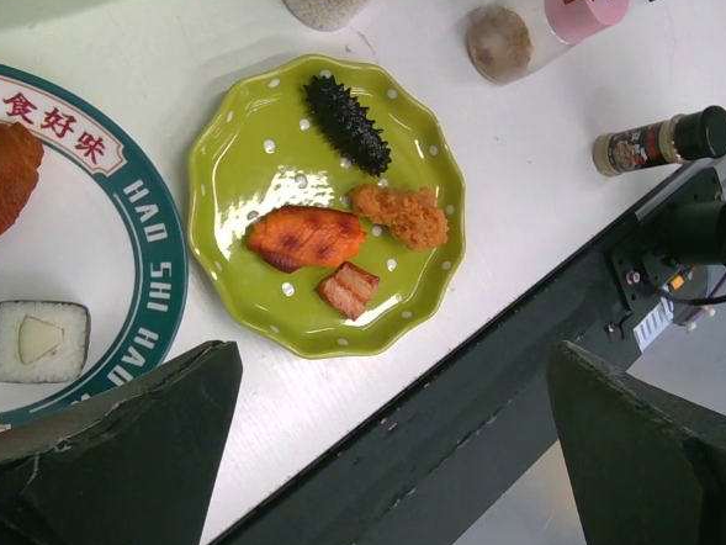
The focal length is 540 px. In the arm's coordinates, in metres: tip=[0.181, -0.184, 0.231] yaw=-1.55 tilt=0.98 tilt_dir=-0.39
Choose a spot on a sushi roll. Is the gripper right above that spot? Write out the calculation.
Sushi roll: pixel (41, 328)
Where the gripper would land: (220, 314)
Error right in the image: about -0.093 m
Error up in the image: about -0.002 m
Image right, in the arm's axes = (cos(yaw), sin(yaw)) = (cos(-1.55), sin(-1.55)) = (0.021, -1.000)
Image up, in the arm's axes = (-sin(yaw), cos(yaw)) = (1.000, 0.021)
Move = error right * image right + error up * image up = -0.093 * (0.021, -1.000) + (-0.002) * (1.000, 0.021) = (-0.004, 0.093) m
Goal = tip + move = (0.181, -0.184) + (-0.004, 0.093) = (0.177, -0.091) m
Distance to move = sqrt((-0.004)^2 + 0.093^2) = 0.093 m
Lined up (within 0.02 m)? 0.093 >= 0.02, so no
